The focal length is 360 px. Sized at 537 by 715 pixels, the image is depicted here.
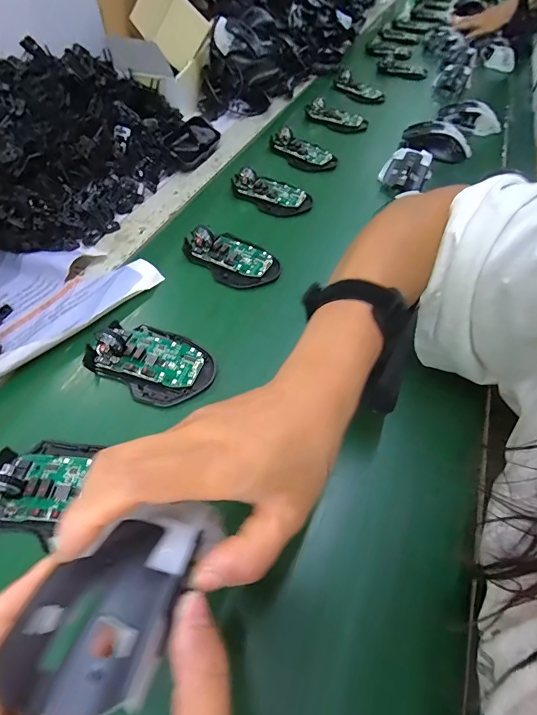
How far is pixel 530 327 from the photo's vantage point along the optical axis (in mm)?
235

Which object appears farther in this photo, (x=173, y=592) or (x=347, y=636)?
(x=347, y=636)

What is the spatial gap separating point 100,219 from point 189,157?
0.173m

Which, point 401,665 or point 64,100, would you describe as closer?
point 401,665

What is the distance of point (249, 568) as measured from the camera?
0.157 m

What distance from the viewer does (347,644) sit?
25.4cm

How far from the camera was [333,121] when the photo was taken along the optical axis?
2.172ft

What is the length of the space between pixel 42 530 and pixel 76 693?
172 millimetres

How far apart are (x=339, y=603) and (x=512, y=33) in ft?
4.750

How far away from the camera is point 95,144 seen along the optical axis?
0.486m

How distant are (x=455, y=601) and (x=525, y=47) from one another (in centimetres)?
141.7

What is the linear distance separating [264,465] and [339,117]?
709 mm

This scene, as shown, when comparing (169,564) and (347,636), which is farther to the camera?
(347,636)

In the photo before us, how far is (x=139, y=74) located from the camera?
1.811 ft

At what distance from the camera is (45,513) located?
0.250m

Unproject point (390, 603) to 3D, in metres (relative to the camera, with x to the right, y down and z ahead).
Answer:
(0.092, 0.184, 0.272)

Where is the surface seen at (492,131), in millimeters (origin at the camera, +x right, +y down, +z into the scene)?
(431, -435, 698)

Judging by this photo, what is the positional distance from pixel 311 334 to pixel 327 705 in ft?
0.765

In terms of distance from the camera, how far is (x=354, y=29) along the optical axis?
967mm

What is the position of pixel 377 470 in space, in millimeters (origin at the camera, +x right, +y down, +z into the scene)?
(95, 99, 318)

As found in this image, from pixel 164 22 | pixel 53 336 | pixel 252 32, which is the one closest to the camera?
pixel 53 336

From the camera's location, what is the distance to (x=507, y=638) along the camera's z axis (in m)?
0.186

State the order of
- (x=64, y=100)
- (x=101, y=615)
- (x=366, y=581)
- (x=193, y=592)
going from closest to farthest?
(x=101, y=615) → (x=193, y=592) → (x=366, y=581) → (x=64, y=100)
